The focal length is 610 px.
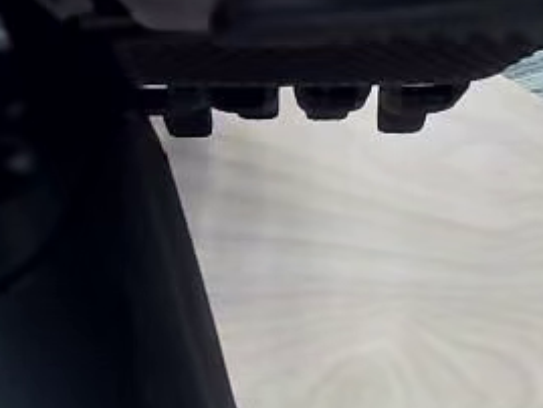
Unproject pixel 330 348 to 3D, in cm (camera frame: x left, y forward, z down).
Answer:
(-2.4, 25.3, 6.1)

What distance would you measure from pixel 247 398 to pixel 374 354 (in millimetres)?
82

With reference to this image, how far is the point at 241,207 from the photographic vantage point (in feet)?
0.74

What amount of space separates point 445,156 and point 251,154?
0.16 m

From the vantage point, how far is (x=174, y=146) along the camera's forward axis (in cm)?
20.5

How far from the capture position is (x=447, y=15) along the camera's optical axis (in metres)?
0.06

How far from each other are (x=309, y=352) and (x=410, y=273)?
0.281 ft

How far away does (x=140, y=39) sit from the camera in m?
0.07

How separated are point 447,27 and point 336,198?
20.6 cm

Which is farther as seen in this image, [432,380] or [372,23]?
[432,380]

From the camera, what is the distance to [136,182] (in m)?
0.06

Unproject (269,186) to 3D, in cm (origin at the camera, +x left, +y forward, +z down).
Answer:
(0.1, 23.7, -0.6)

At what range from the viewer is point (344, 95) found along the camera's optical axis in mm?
133

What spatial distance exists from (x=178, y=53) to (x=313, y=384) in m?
0.19

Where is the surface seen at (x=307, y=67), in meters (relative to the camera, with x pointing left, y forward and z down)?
(-0.005, 0.085, -0.018)

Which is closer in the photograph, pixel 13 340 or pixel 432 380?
pixel 13 340

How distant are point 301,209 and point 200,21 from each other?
0.620 ft

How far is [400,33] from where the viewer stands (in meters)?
0.07

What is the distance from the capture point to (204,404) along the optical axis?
0.06 m

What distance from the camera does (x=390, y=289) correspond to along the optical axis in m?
0.29
